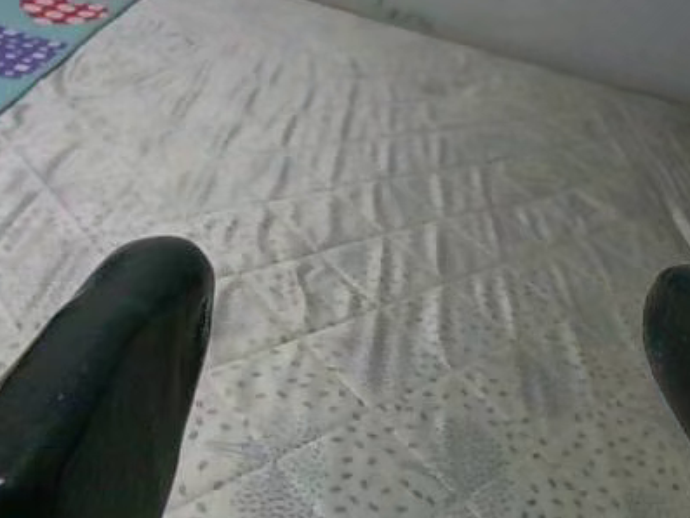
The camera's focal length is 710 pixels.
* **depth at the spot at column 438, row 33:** 1447 millimeters
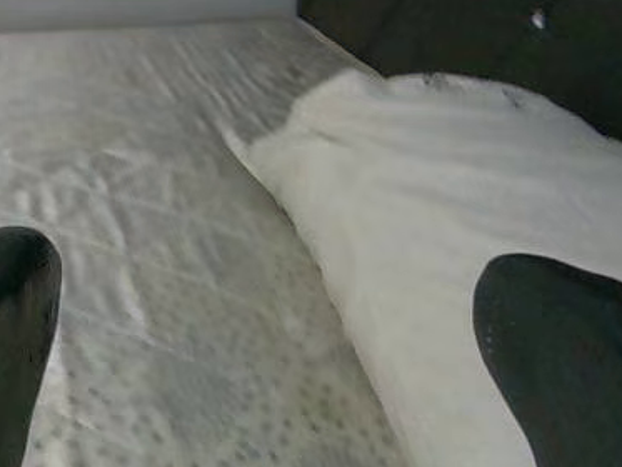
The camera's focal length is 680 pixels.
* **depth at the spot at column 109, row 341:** 536 millimeters
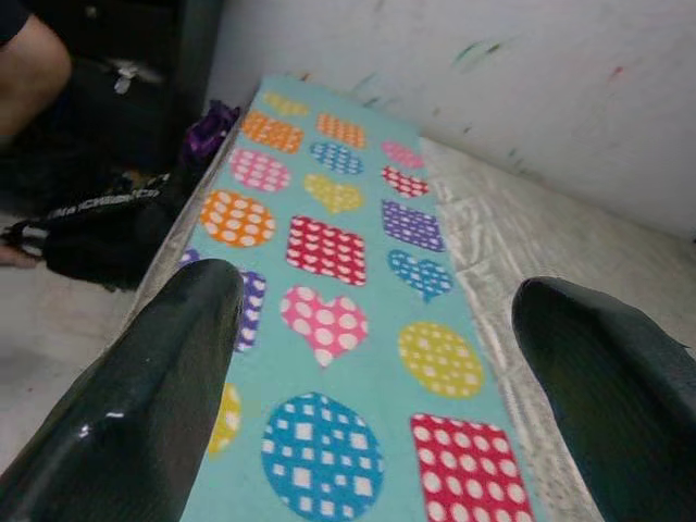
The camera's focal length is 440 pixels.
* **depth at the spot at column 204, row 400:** 79 millimeters
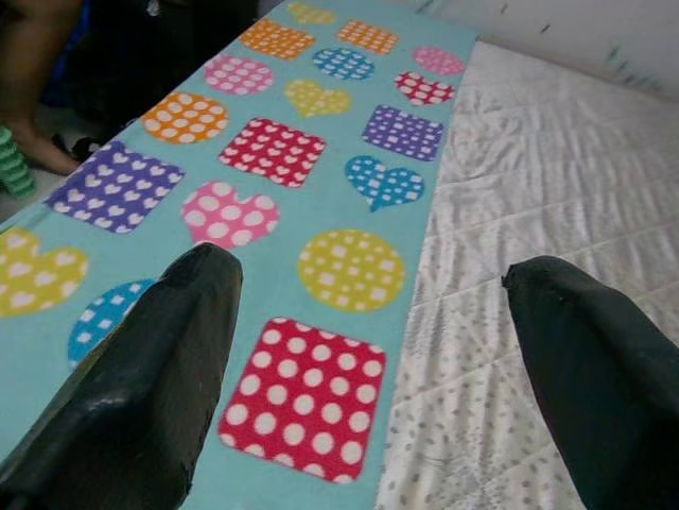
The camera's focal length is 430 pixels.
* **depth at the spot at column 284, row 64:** 846 millimeters
